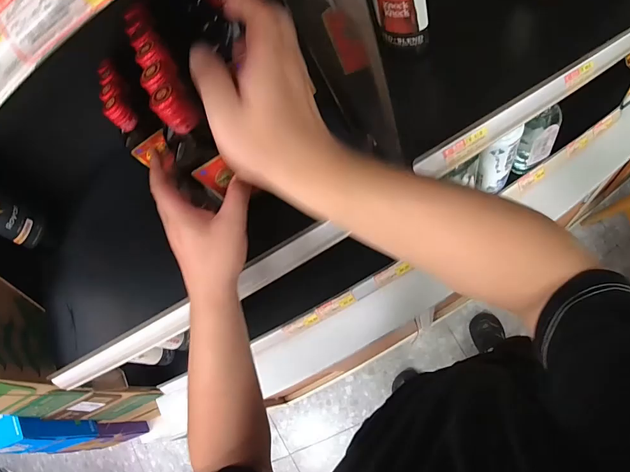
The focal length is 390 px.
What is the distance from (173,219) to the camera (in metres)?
0.36

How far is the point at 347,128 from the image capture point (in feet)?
1.57

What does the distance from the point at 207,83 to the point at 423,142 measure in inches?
16.74

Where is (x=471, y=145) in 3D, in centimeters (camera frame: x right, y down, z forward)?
(18.0, -10.1, 41.5)

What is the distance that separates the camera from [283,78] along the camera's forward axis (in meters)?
0.23

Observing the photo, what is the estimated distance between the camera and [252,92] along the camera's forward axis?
0.23 metres

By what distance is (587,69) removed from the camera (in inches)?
15.13

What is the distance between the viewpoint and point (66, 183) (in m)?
0.53

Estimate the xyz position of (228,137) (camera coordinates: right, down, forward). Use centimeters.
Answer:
(-5.5, -6.1, 23.5)

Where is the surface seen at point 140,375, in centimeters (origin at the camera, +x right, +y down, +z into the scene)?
(-49.5, 40.5, 98.8)

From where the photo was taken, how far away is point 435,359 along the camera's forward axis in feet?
4.56

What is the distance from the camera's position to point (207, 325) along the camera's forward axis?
13.97 inches

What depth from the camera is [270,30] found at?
23.2cm
